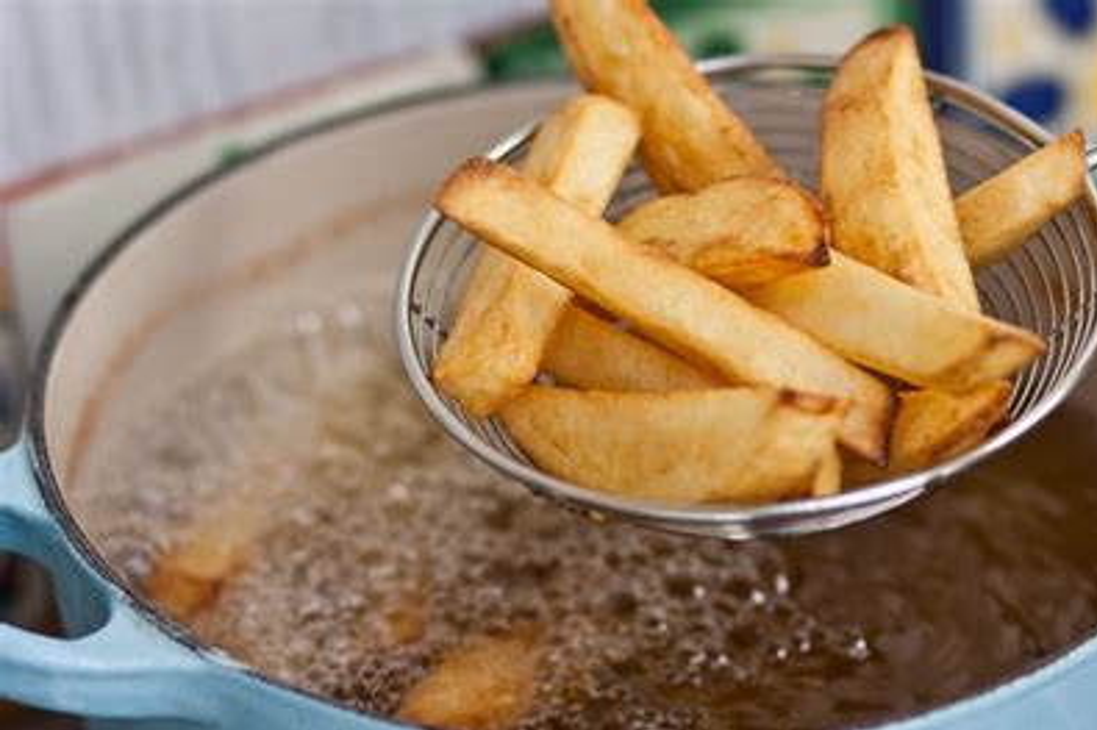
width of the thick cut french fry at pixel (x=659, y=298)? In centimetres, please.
1.3
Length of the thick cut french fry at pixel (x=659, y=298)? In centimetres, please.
8.8
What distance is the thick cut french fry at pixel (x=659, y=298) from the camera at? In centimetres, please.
57.1
